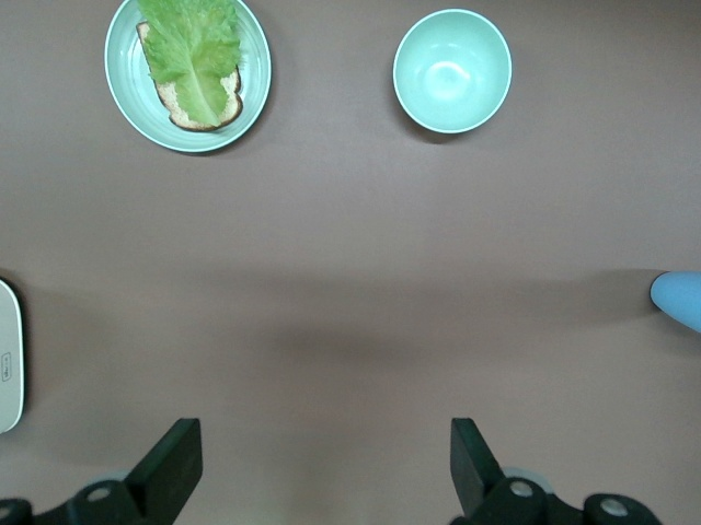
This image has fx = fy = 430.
Q: Answer this for the image: pixel (503, 47) closer to the camera than pixel (100, 350)? Format: JSON
A: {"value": true}
Q: How much is the distance from pixel (100, 350) to pixel (454, 302), in cm? Format: JSON
A: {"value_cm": 50.4}
Q: Depth to pixel (106, 61), please. (in cm) Format: JSON
A: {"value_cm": 50.2}
Q: Quick one: depth of pixel (291, 24), in cm? Format: JSON
A: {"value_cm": 52.0}
Q: Compute the depth of pixel (454, 302) in camera coordinates. (in cm) Format: JSON
A: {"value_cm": 58.7}
